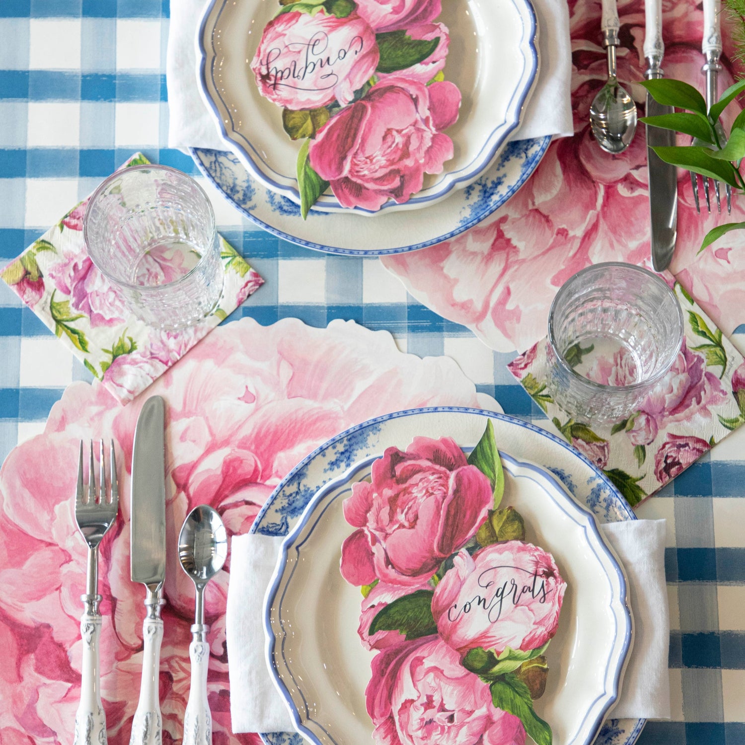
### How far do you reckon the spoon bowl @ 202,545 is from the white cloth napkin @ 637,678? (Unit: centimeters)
~27.7 cm

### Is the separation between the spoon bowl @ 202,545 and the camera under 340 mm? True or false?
False

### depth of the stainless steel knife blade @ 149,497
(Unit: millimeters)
~678 mm

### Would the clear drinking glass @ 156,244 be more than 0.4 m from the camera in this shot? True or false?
True

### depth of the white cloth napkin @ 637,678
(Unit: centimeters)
~61.9 cm

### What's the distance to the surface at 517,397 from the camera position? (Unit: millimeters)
~691 mm

